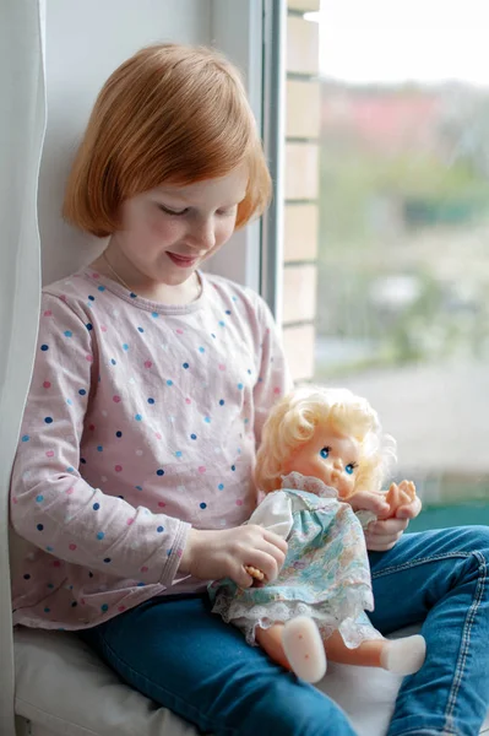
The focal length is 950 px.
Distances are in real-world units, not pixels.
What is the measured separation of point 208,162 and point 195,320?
0.23m

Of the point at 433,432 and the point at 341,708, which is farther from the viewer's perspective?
the point at 433,432

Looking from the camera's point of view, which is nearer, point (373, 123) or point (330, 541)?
point (330, 541)

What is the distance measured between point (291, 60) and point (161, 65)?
1.35 ft

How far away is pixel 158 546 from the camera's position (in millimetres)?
1073

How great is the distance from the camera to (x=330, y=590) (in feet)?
3.60

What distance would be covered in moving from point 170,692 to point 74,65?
0.80m

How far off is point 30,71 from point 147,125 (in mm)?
171

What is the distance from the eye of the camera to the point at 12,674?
3.62 ft

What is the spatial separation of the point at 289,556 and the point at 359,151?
2.23 ft

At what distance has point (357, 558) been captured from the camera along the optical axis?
111 centimetres

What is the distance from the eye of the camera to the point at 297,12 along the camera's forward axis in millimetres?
1499

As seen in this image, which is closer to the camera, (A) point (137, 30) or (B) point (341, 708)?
(B) point (341, 708)

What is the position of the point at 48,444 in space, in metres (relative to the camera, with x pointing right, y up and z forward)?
(-0.23, -0.09, 1.09)

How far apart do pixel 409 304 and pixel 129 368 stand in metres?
0.53

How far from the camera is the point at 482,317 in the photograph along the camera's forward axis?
145 cm

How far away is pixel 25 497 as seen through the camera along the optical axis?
1.07 metres

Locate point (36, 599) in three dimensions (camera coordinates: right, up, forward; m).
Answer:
(-0.26, -0.29, 1.18)

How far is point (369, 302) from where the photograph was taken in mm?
1539

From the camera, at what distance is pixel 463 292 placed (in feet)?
4.77

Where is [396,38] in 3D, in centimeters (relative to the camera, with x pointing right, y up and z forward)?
(23, 50, 143)
